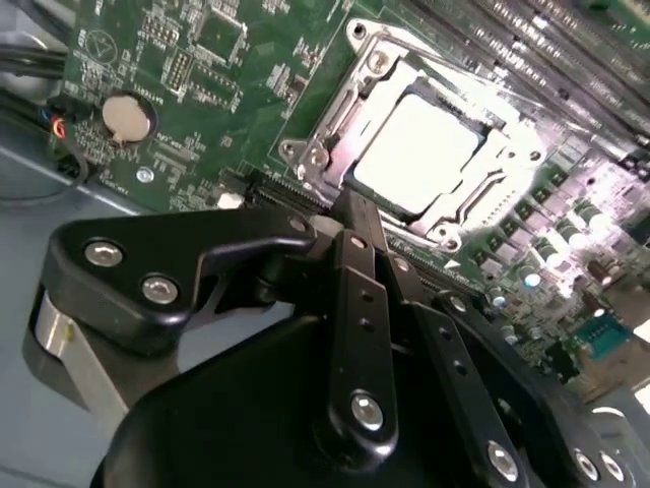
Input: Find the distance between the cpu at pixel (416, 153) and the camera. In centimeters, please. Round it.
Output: 17 cm
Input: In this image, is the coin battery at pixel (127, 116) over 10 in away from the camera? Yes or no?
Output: no
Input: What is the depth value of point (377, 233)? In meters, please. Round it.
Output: 0.13 m
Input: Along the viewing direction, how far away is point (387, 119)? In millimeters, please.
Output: 164 mm
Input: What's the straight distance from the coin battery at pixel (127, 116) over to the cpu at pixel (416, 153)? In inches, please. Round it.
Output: 5 in
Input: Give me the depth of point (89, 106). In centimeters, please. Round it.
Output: 17 cm
